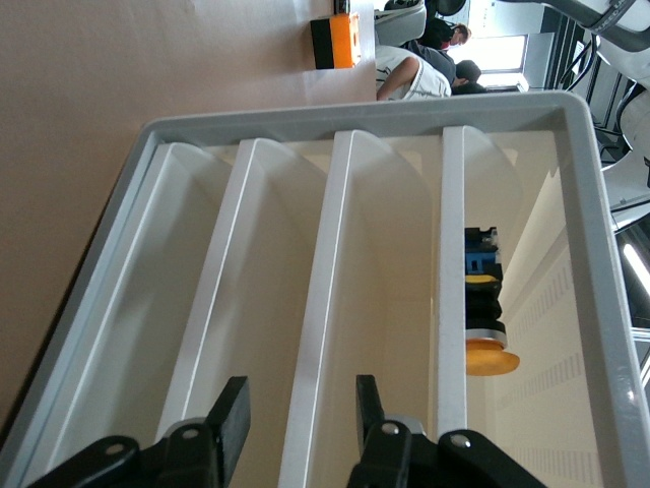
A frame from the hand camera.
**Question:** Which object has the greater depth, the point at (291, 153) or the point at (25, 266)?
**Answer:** the point at (291, 153)

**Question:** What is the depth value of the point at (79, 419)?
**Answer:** around 213 millimeters

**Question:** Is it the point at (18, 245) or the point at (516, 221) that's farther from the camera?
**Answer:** the point at (516, 221)

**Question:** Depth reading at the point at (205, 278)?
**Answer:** around 223 millimeters

